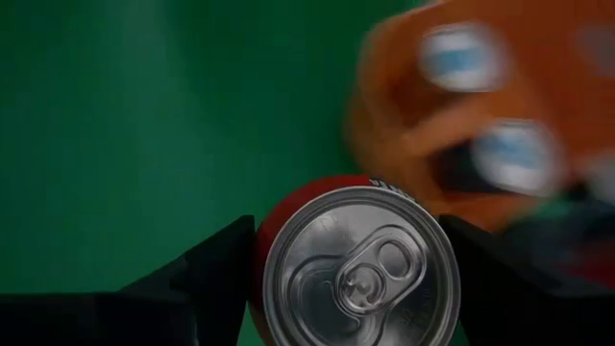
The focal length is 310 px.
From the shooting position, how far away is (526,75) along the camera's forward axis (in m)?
0.375

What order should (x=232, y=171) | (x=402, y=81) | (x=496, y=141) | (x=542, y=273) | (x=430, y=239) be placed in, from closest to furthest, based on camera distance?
(x=542, y=273) → (x=430, y=239) → (x=496, y=141) → (x=402, y=81) → (x=232, y=171)

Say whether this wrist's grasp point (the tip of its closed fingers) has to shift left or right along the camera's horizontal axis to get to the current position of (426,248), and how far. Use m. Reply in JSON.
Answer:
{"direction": "right", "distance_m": 0.022}

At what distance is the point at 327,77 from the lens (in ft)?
1.123

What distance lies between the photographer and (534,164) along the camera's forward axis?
218 mm

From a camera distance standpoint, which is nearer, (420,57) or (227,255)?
(227,255)

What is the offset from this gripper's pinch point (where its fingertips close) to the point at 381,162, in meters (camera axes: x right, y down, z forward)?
(0.048, -0.028, 0.150)

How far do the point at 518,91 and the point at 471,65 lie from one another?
218mm

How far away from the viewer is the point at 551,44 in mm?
342

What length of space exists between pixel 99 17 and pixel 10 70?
92mm

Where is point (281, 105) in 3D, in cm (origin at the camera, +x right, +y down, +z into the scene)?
(-3.2, -7.3, 32.7)

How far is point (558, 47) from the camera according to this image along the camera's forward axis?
1.108 ft

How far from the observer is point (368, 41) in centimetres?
36.0

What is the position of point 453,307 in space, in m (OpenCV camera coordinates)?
(0.038, 0.036, 0.084)

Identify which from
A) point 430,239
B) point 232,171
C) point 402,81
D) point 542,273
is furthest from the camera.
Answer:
point 232,171

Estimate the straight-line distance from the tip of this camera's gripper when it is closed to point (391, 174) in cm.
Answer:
14.7

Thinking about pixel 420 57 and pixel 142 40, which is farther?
pixel 142 40

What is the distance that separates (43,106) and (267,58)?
21.5 cm

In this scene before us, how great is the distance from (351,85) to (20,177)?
1.067 ft

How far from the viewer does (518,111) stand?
380 mm

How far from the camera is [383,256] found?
8.6cm

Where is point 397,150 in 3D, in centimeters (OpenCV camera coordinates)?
(6.1, -1.7, 22.2)

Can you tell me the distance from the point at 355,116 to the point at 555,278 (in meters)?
0.230

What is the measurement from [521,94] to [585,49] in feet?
0.244

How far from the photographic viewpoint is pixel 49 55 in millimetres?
292

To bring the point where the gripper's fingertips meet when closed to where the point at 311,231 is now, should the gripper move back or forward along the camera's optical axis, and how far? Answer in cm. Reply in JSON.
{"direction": "back", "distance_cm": 2.3}

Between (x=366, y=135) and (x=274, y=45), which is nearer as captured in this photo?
(x=366, y=135)
